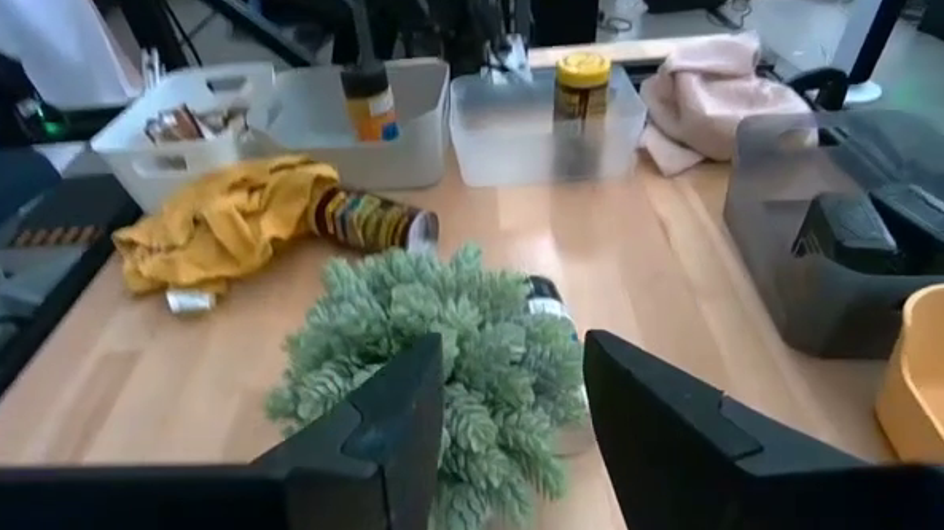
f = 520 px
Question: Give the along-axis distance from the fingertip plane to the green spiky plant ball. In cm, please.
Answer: 9.4

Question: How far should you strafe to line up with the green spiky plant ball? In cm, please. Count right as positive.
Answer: -3.4

